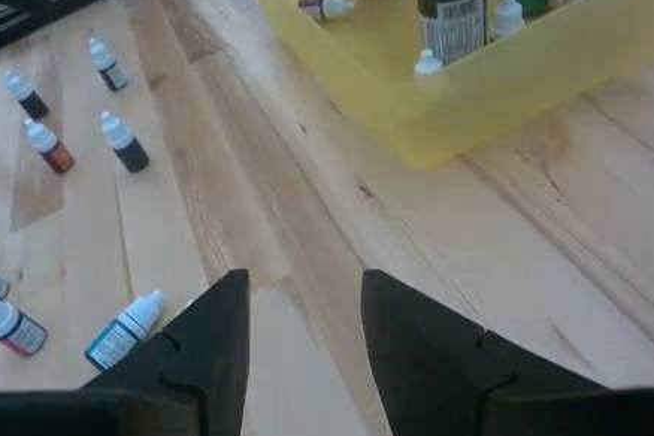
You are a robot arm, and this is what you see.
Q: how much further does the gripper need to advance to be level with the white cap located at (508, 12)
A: That'd be 19.7 cm.
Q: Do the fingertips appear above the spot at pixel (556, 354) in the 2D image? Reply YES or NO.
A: YES.
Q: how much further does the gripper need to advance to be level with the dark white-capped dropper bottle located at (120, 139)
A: That'd be 23.8 cm.
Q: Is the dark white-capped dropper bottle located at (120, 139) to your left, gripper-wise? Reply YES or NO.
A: YES
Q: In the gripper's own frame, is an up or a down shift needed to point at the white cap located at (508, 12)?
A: It's up.
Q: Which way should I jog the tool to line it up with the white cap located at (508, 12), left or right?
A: Right!
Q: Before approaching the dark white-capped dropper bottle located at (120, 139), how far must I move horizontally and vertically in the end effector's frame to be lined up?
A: Go 11.0 cm left and 2.1 cm down.
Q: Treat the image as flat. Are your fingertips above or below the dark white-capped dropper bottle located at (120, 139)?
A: The fingertips appear below the dark white-capped dropper bottle located at (120, 139) in the image.
